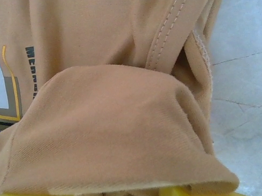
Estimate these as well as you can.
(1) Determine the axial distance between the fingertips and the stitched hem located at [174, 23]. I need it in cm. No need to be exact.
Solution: Along the tool axis, the stitched hem located at [174, 23] sits beyond the tool tip by 3 cm.
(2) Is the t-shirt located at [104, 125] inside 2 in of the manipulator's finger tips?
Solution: yep
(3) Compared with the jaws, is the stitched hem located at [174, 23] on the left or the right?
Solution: The stitched hem located at [174, 23] lies to the gripper's right.
